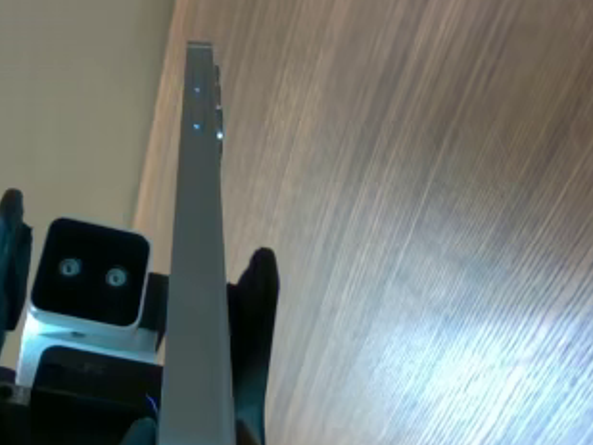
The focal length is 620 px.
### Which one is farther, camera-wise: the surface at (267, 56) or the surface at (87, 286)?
surface at (267, 56)

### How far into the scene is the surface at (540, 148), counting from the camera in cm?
35.4

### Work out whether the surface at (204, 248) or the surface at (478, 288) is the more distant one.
surface at (478, 288)

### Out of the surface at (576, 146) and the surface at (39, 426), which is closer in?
surface at (39, 426)

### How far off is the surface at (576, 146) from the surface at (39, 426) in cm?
29.1

